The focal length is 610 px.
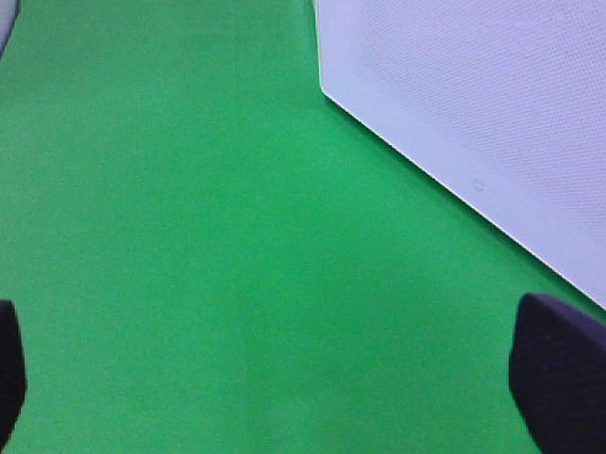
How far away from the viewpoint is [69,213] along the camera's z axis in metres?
0.488

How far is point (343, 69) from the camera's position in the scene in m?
0.497

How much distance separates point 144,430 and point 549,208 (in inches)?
11.03

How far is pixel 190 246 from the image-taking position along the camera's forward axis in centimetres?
45.6

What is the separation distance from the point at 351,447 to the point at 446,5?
0.862ft

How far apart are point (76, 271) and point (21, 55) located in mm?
318

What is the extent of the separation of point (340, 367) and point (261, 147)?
0.211 m

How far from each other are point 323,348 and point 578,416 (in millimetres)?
297

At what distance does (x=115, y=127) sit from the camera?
551 mm

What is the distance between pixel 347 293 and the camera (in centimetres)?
42.0

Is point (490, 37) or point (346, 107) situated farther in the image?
point (346, 107)

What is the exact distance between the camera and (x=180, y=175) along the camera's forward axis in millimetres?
504

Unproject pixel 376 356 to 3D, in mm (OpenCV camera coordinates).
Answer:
(45, 80, 390)

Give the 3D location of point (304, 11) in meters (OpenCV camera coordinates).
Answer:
(0.002, -0.231, 0.638)

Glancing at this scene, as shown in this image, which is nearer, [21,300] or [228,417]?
[228,417]

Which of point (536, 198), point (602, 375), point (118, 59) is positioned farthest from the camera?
point (118, 59)

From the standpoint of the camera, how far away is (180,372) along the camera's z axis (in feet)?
1.293

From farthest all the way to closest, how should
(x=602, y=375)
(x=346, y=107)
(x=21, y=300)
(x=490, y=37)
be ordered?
1. (x=346, y=107)
2. (x=21, y=300)
3. (x=490, y=37)
4. (x=602, y=375)

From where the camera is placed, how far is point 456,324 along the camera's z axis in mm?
399

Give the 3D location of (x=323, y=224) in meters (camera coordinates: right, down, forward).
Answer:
(0.015, -0.002, 0.459)

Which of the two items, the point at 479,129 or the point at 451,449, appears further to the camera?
the point at 479,129

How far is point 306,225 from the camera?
0.459 m

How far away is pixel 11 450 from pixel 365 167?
0.314 m
